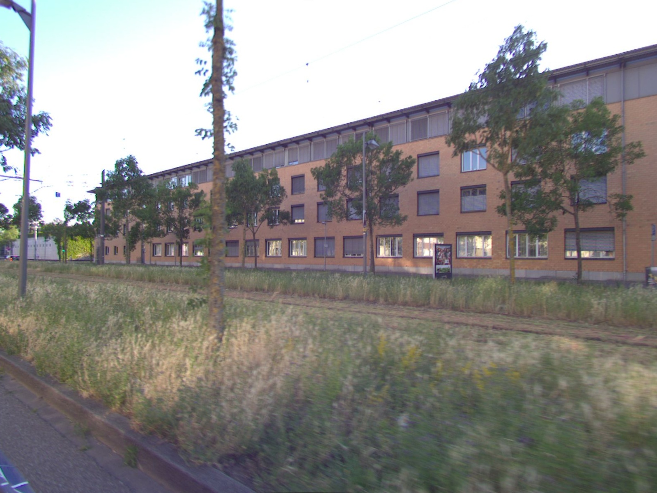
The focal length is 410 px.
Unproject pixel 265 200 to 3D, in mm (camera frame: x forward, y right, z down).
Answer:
(22003, -3424, -2414)

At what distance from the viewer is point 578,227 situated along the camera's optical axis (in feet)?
91.8

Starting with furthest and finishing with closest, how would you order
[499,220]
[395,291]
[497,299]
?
[499,220] → [395,291] → [497,299]

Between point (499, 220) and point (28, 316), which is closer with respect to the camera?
point (28, 316)

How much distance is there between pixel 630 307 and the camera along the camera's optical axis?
940cm

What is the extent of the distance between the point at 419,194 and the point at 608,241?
13687 millimetres

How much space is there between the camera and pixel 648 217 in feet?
84.4

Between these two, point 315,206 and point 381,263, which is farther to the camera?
point 315,206

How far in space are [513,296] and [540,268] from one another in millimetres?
19827

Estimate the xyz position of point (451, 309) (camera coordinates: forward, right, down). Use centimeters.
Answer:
(1166, 346, 172)

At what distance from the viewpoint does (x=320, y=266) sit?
1646 inches

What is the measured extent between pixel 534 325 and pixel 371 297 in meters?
4.98

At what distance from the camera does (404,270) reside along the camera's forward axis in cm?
3589

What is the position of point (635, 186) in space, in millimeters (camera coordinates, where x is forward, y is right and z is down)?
(26152, 18967, -3599)

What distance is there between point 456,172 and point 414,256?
752cm

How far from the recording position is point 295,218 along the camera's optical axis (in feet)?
146

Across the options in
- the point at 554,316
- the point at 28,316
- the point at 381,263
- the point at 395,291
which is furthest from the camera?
the point at 381,263

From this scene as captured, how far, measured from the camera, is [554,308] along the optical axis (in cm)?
1018

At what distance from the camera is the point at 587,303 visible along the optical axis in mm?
9955

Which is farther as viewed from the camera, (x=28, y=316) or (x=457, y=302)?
(x=457, y=302)

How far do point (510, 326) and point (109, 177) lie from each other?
2901cm

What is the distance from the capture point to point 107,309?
7793 millimetres

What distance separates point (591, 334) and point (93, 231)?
235 ft
